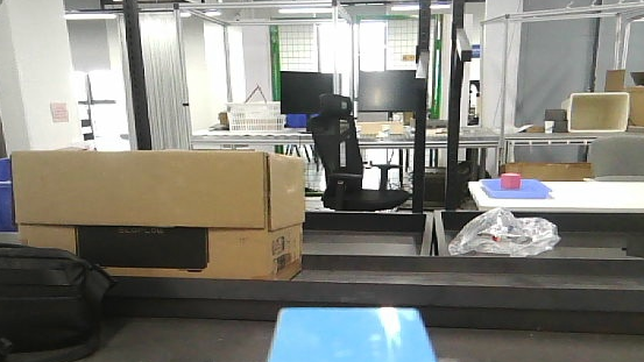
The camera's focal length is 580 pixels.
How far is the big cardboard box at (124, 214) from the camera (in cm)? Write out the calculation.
Real size ~ 50.8 cm
Edge pixels: (15, 214), (303, 214)
Apparent size = 303 - 15 = 288 px
Depth = focal length * real size / apparent size = 580 * 50.8 / 288 = 102.3 cm
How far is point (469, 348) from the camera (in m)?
0.868
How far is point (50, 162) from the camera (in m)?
0.994
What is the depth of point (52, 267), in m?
0.898
